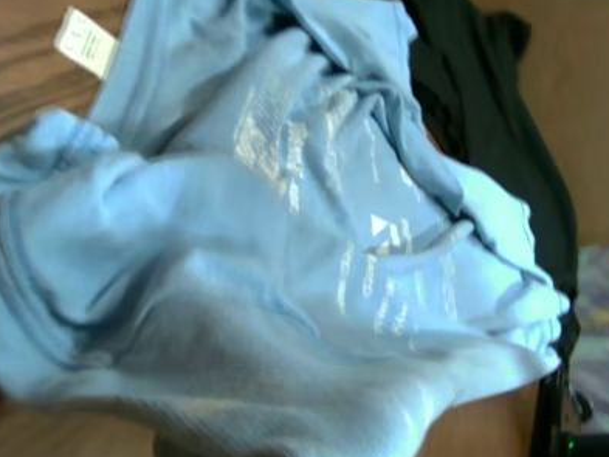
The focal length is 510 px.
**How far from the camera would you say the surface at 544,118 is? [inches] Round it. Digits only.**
35

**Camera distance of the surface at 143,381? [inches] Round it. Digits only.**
6

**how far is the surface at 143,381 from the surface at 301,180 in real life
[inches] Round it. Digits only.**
7

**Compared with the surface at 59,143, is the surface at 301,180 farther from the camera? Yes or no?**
Yes

